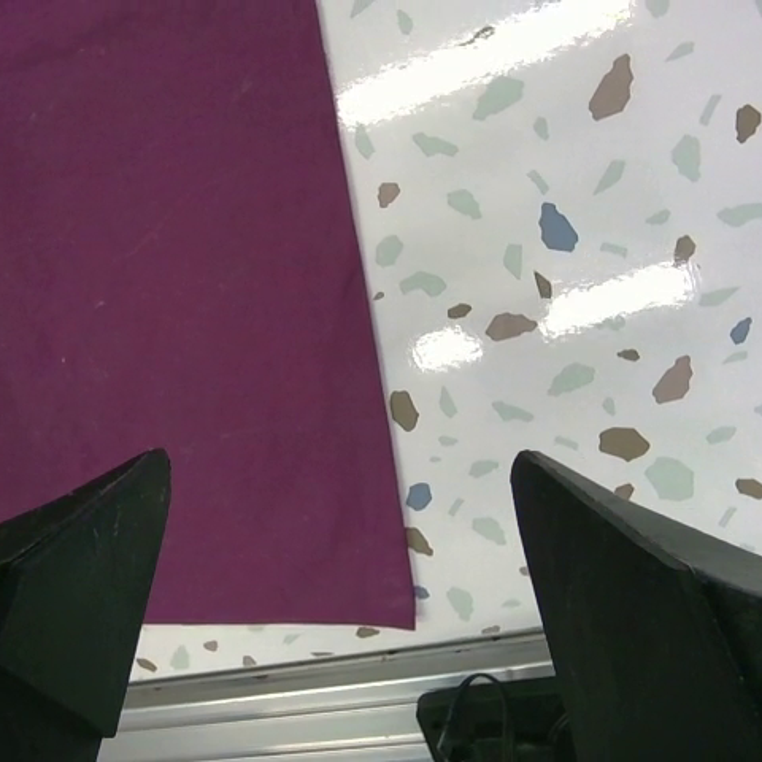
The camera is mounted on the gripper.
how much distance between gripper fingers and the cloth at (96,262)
20.3 cm
